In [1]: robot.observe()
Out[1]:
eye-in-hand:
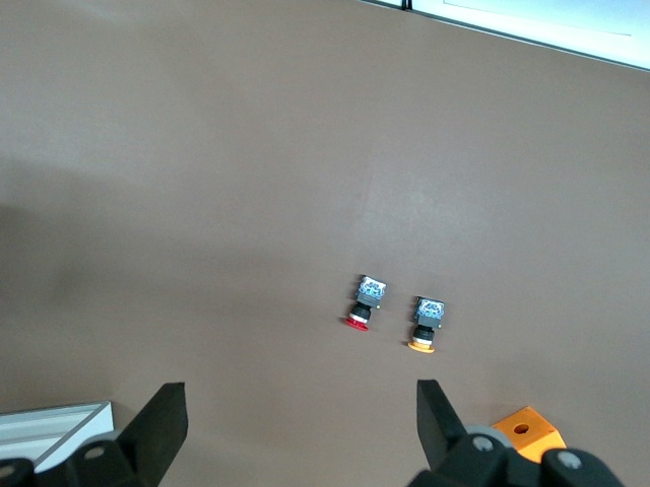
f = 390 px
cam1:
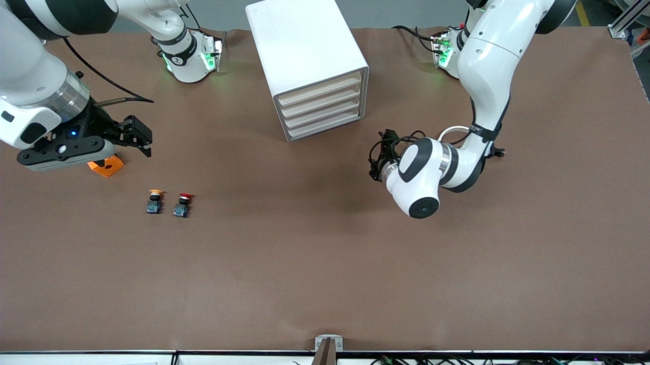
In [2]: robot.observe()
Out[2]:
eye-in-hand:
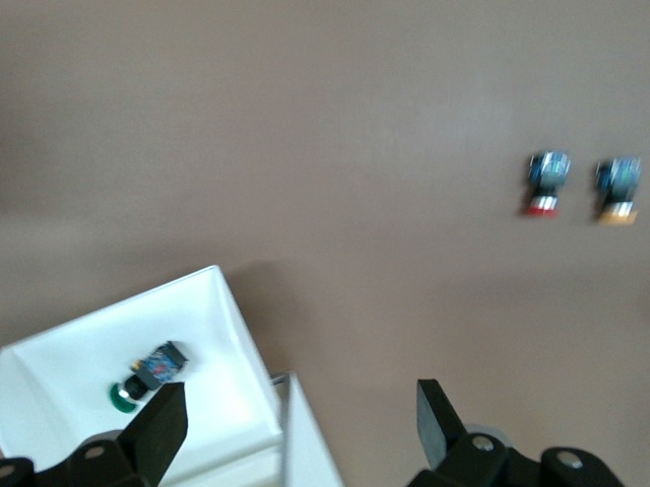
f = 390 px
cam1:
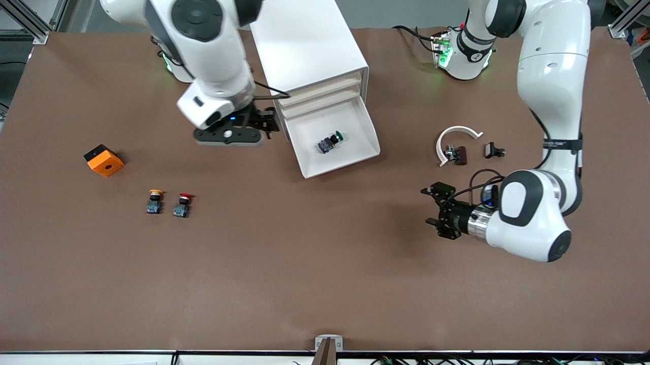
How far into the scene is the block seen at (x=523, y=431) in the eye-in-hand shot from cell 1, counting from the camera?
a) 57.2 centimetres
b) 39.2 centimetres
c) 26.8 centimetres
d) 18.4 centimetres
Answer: a
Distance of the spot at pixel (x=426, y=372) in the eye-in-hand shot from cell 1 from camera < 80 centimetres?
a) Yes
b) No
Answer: a
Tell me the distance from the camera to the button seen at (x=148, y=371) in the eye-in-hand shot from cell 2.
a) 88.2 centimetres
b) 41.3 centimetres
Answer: b
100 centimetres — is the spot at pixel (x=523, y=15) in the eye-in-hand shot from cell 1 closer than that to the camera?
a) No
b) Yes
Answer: b
